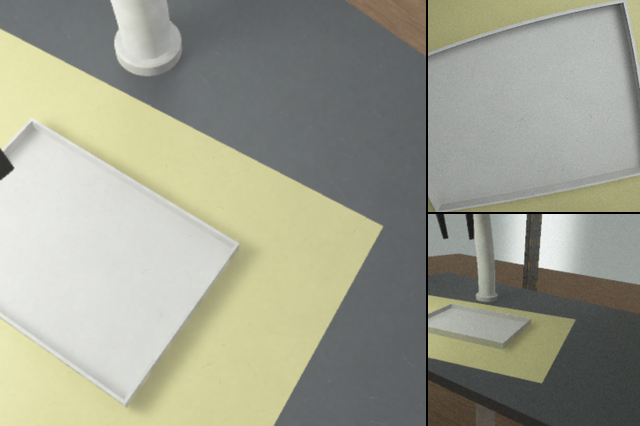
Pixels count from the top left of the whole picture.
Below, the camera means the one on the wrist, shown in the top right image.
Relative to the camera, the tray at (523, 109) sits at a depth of 13.8 in.
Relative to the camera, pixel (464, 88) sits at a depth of 13.6 in.
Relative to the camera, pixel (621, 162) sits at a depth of 14.4 in.
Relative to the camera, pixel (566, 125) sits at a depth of 13.9 in.
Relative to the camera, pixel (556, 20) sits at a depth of 12.5 in.
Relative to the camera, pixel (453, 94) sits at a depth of 13.7 in.
